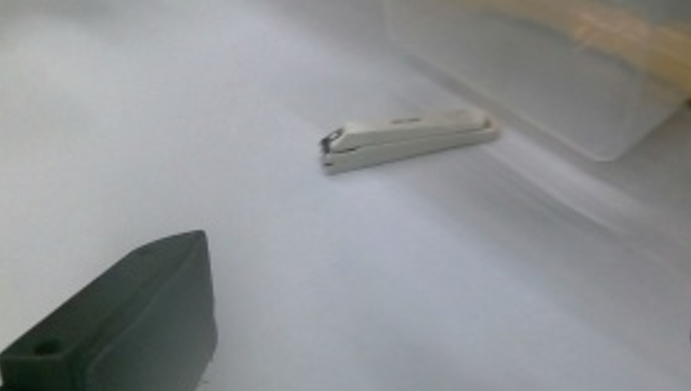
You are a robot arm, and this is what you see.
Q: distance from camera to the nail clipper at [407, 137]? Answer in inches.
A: About 8.3 inches
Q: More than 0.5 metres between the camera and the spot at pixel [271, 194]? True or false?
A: False
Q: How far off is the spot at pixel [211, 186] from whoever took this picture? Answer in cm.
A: About 22.1 centimetres
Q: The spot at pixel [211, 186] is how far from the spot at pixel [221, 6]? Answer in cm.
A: About 15.3 centimetres
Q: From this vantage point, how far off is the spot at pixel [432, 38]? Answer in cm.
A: About 20.5 centimetres
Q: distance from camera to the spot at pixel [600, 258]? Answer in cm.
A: About 16.9 centimetres
